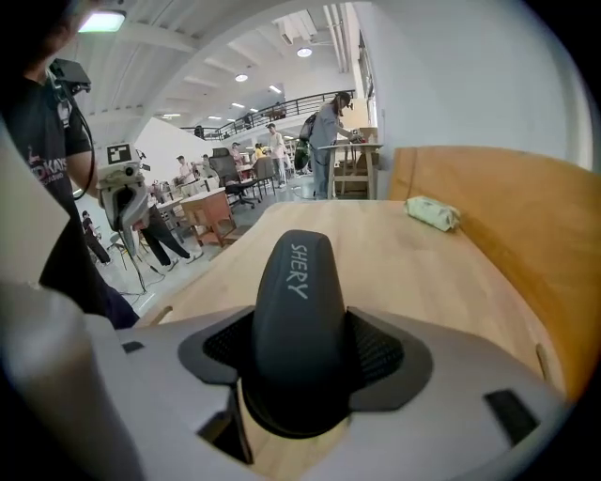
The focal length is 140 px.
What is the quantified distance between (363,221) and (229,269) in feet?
1.340

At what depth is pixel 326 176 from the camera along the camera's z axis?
176.9 centimetres

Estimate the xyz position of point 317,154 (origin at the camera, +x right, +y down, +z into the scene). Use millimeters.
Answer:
(225, -1045, 1625)

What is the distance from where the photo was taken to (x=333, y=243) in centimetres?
34.6

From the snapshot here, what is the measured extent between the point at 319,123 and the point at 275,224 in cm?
176.2

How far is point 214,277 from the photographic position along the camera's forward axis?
0.291 meters

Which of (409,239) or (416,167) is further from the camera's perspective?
(416,167)

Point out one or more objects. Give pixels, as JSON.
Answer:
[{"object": "case", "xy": [297, 310]}]

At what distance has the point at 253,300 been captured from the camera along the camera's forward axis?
22.9 cm

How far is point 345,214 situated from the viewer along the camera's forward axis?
1.605 feet

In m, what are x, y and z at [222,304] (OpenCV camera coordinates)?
(-0.142, 0.122, 0.225)

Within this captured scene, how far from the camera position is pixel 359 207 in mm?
535

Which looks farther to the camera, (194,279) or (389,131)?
(389,131)

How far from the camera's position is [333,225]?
427 millimetres

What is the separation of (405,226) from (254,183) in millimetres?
2321

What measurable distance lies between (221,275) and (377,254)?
0.356 m

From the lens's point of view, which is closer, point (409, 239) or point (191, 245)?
point (409, 239)

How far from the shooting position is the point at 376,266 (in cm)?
25.8
